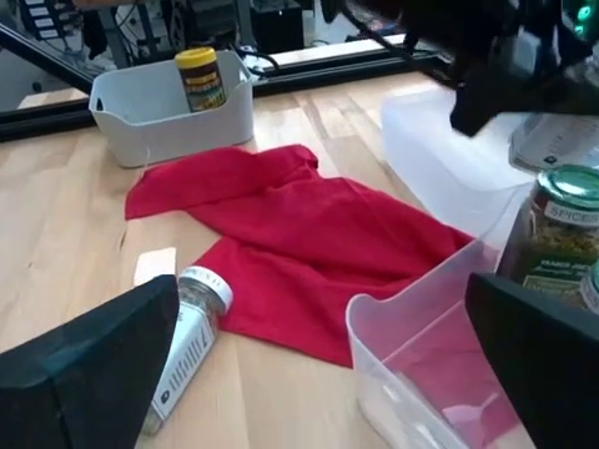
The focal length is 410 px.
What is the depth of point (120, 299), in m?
0.090
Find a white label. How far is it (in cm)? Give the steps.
Position in the image: (192, 337)
Edge pixels: (170, 413), (200, 310)
Apparent span = √((200 − 170)² + (413 − 310)²) = 107 px
Actual span ≈ 6.8 cm
Distance from the camera = focal length × actual span / apparent span = 410 × 6.8 / 107 = 26.1 cm
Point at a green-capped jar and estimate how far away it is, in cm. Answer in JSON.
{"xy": [575, 203], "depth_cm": 21.7}
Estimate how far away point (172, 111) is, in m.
0.589
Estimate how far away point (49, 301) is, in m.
0.350
